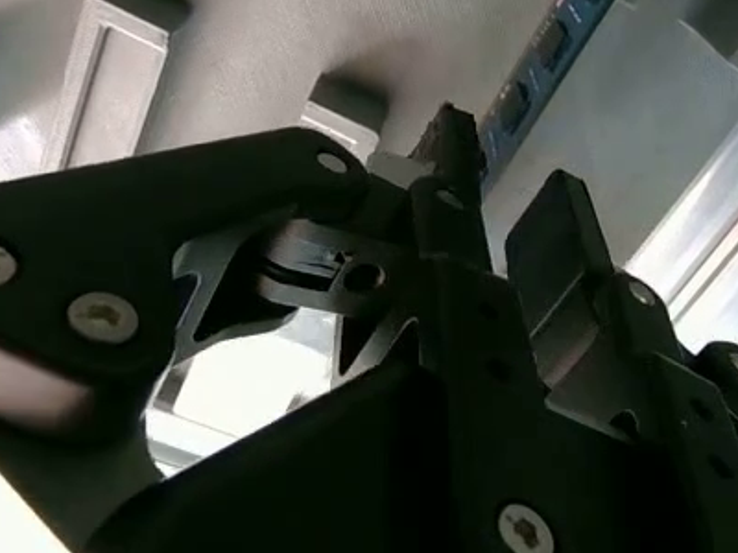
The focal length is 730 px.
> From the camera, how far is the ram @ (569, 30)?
13.0cm
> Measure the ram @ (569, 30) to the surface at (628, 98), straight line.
3.4cm
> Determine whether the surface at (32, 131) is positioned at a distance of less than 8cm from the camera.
No
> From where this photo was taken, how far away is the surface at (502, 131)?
14.6cm
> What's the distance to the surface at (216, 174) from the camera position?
10.3cm
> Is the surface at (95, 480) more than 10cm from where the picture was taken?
No
